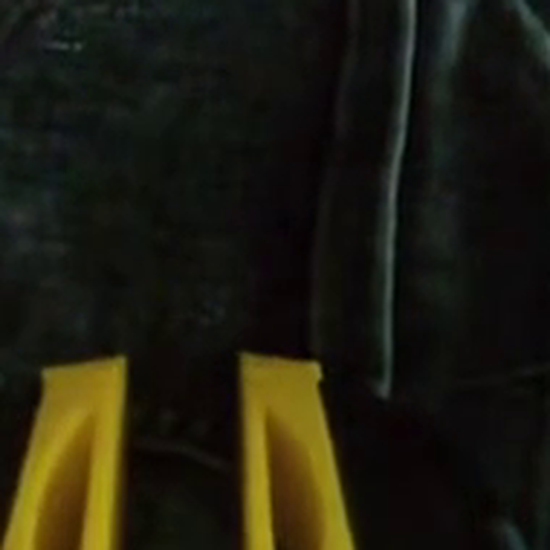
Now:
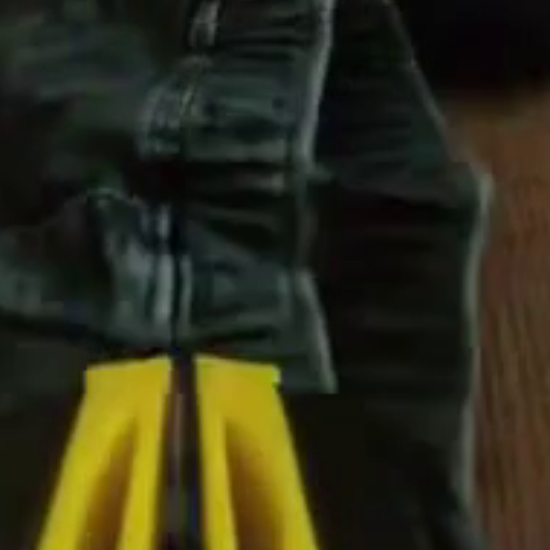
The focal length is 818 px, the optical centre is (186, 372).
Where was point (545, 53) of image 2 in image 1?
out of view
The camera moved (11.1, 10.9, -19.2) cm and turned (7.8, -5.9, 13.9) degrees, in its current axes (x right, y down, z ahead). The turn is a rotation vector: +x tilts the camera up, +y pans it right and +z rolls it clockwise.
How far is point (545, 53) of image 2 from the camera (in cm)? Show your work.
Same point in image 1: out of view, so can't triangulate
Estimated depth ≈ 34.5 cm
